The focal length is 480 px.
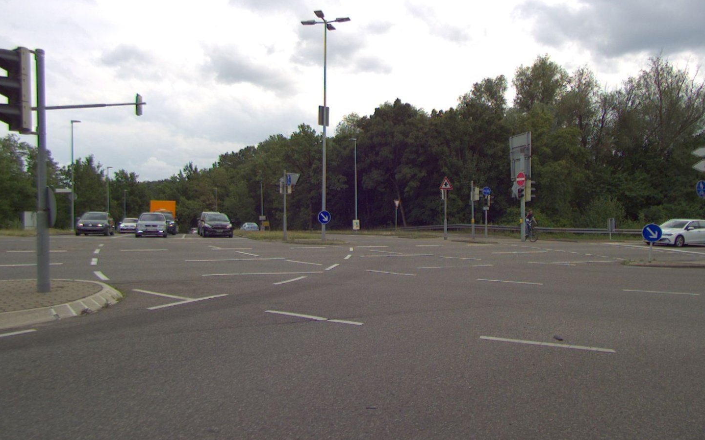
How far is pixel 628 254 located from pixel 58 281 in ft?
63.5

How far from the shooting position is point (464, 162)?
42931 mm

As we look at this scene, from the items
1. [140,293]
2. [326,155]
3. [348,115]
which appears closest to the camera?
[140,293]

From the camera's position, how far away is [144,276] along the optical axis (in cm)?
968

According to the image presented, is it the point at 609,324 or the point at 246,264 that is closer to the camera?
the point at 609,324

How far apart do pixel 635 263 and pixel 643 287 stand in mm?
6308

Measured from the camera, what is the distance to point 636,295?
29.5 ft

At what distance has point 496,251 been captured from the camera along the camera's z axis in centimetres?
1890

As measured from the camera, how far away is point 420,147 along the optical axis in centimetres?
4437

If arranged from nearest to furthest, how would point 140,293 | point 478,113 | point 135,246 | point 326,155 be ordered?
point 140,293
point 135,246
point 478,113
point 326,155

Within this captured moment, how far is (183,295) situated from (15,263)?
5867 millimetres

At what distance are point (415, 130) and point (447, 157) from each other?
4.16 meters

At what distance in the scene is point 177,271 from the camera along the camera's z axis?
10.5 m

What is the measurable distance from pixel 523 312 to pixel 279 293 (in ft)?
12.8

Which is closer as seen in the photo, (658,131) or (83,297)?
(83,297)

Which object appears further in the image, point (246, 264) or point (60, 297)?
point (246, 264)

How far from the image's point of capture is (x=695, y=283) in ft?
35.7

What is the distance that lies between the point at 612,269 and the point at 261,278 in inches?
383

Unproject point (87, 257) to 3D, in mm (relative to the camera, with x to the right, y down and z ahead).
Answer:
(-6853, 941, 12424)

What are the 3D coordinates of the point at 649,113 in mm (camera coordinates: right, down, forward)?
(33350, -11478, 54368)

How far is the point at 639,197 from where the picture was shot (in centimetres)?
5516

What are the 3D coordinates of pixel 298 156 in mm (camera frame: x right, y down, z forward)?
(-5504, -6254, 49442)

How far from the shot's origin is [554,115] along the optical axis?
58.6 meters
